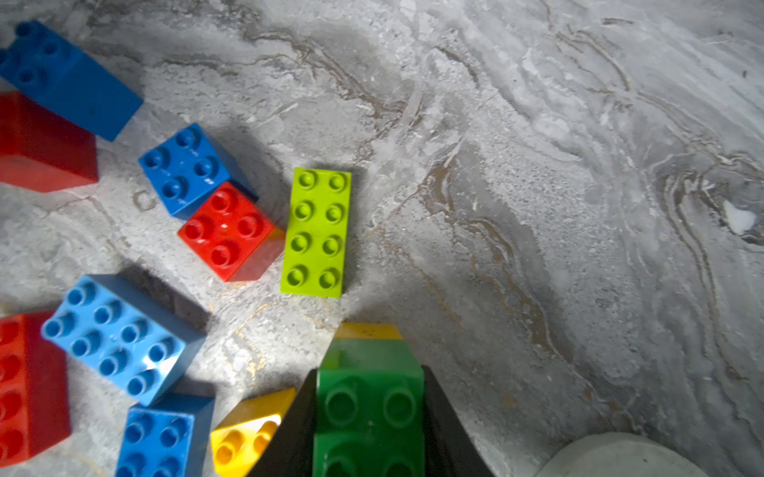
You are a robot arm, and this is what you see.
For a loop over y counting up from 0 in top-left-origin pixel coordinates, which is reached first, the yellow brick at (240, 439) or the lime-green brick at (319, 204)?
the lime-green brick
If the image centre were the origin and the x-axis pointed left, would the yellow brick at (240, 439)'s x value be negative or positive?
positive
